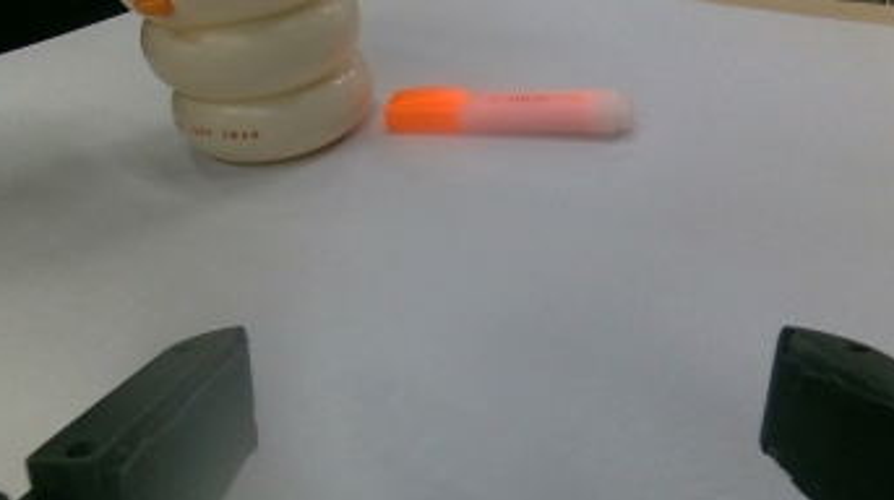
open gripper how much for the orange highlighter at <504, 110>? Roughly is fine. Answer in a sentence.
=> Measured across, the orange highlighter at <504, 110> comes to 2 cm.
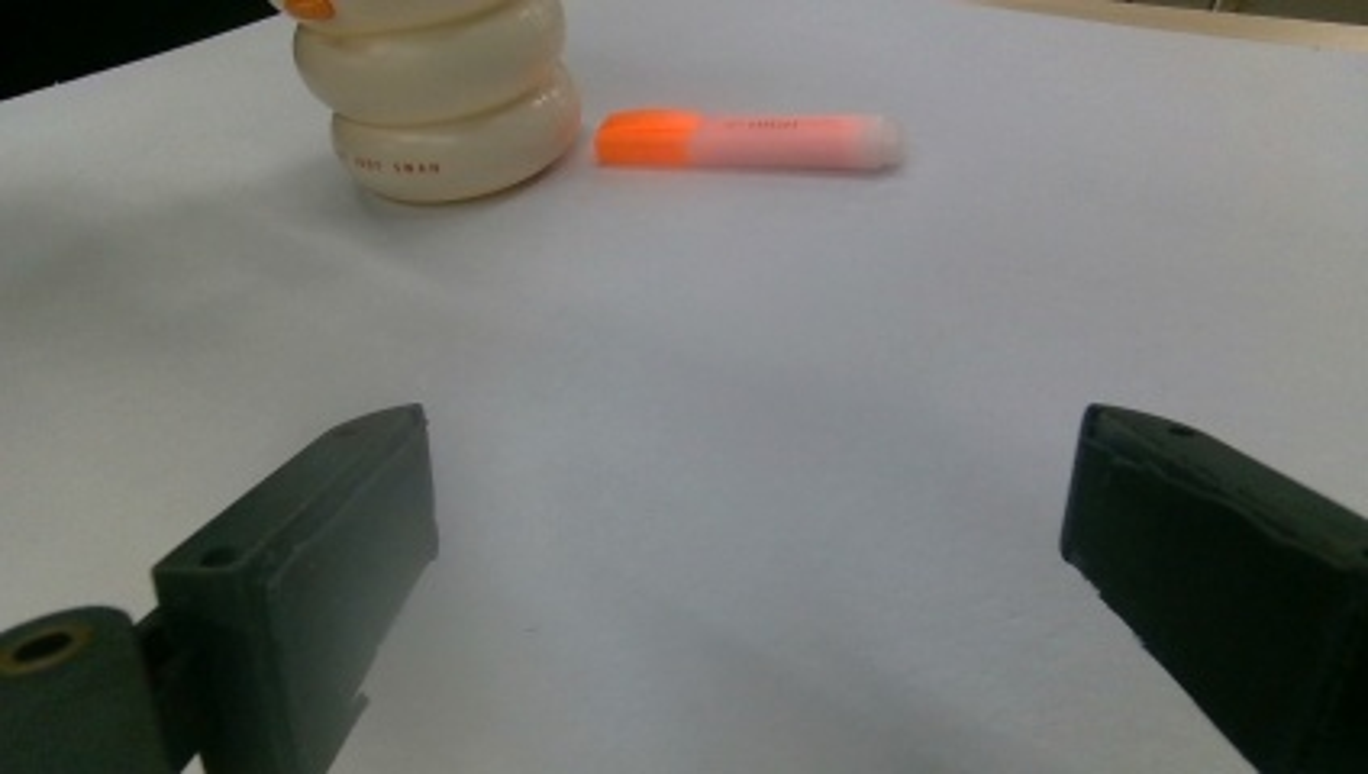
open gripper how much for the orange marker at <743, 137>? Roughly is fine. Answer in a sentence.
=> Measured across, the orange marker at <743, 137> comes to 2 cm.
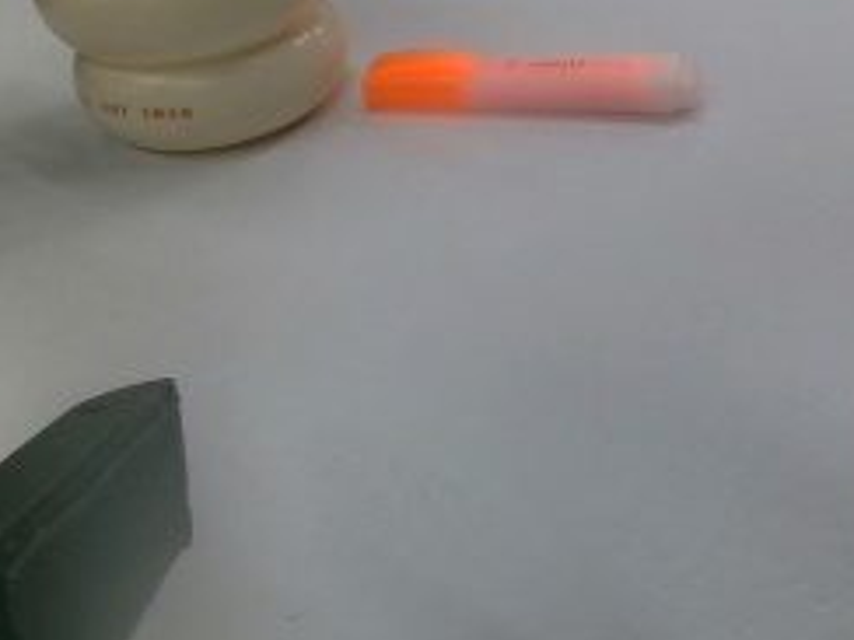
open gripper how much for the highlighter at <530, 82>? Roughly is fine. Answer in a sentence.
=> Measured across, the highlighter at <530, 82> comes to 2 cm.
